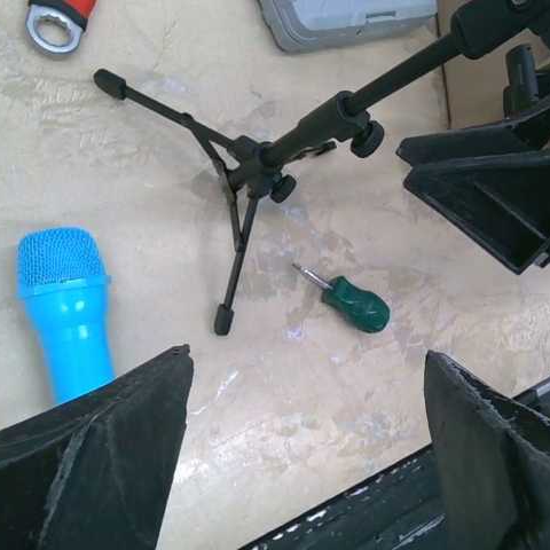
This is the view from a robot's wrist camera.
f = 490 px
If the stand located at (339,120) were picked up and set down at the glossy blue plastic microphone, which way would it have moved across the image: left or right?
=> left
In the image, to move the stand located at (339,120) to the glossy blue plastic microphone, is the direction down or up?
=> down
